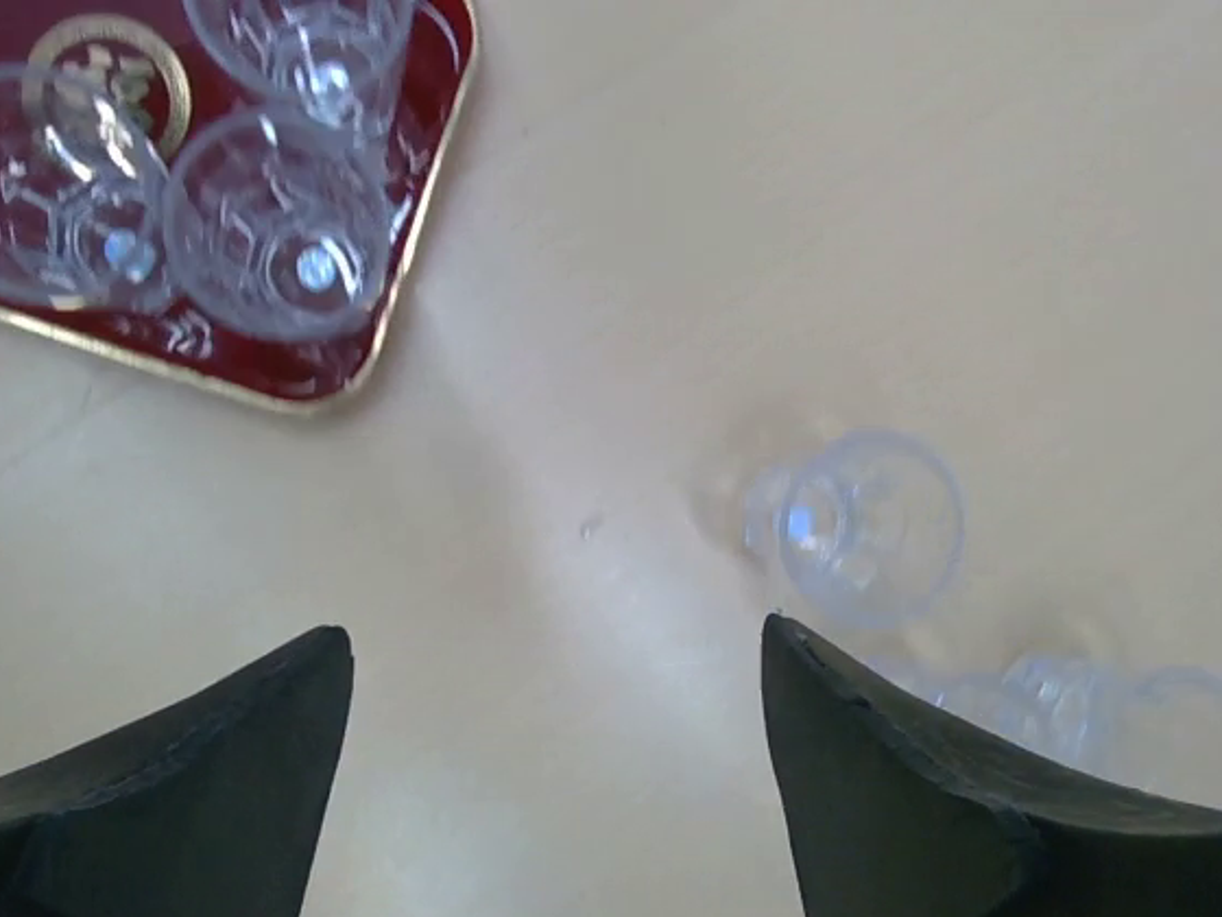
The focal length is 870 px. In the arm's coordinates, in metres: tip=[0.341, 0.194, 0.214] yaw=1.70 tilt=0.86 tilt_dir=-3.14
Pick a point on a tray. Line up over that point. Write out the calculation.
Tray: at (132, 44)
Where the gripper would land: (503, 570)
Offset right in the picture ≈ -0.128 m
Offset up in the picture ≈ 0.186 m
Picture right, in the arm's axes = (cos(yaw), sin(yaw)) = (cos(1.70), sin(1.70)) = (-0.129, 0.992)
Picture up, in the arm's axes = (-sin(yaw), cos(yaw)) = (-0.992, -0.129)
Move = offset right × picture right + offset up × picture up = -0.128 × (-0.129, 0.992) + 0.186 × (-0.992, -0.129) = (-0.168, -0.151) m
New position = tip + move = (0.341, 0.194) + (-0.168, -0.151) = (0.173, 0.043) m
Length of the move = √((-0.168)² + (-0.151)²) = 0.226 m
Lined up before moving (within 0.02 m)? 0.226 ≥ 0.02, so no
